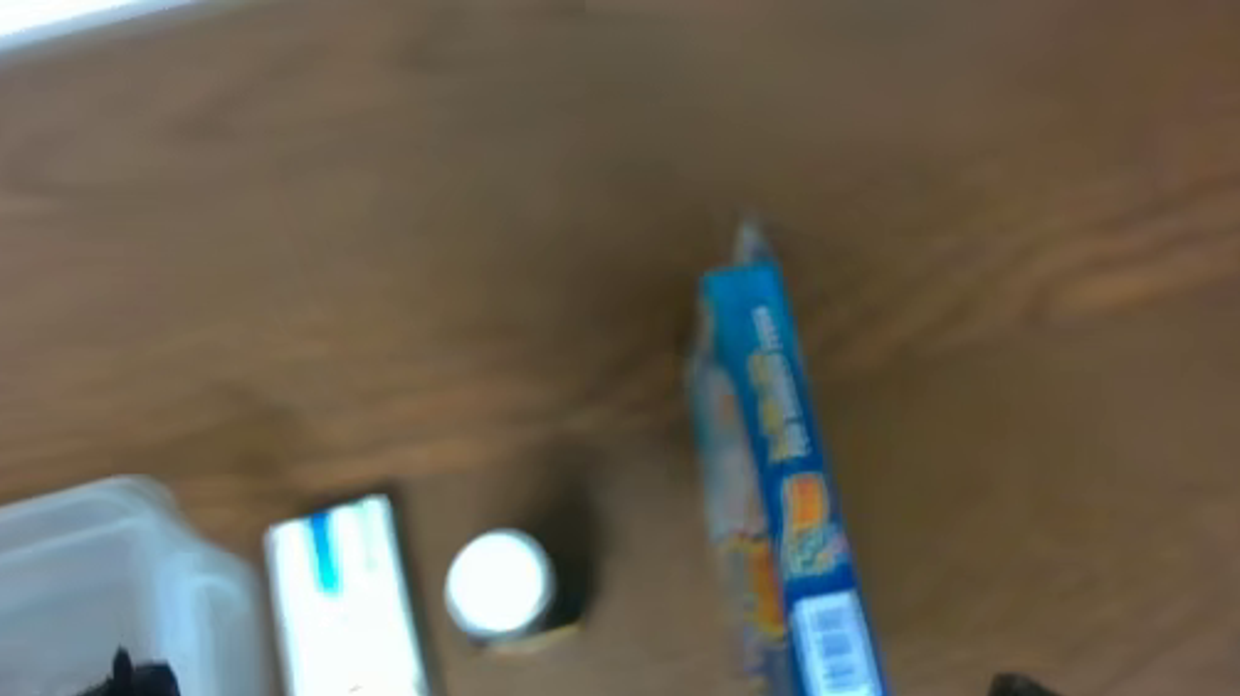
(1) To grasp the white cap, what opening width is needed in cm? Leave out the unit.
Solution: 3.3
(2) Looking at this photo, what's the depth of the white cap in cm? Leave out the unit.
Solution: 25.9
